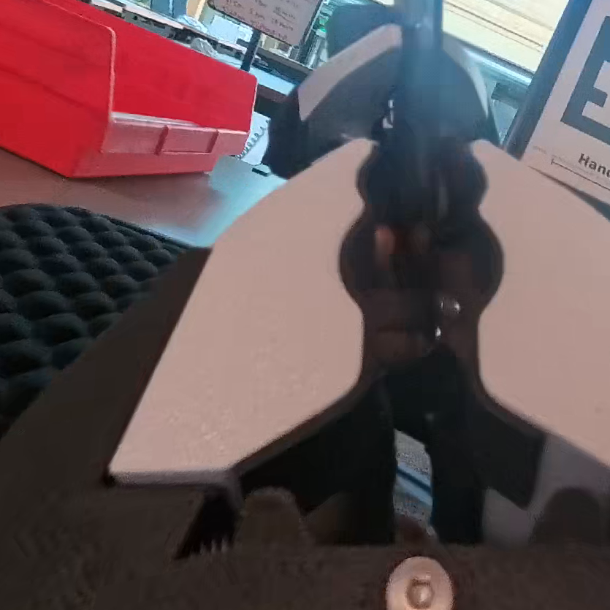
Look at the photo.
The surface at x=153, y=153 lies at roughly 461 mm from the camera.
The depth gap between the surface at x=429, y=577 and the farther surface at x=439, y=191 is 75 mm.
Measured point to point, the surface at x=153, y=153 and the surface at x=314, y=112 are 313 mm apart.
Looking through the camera, the surface at x=314, y=112 is about 176 mm away.
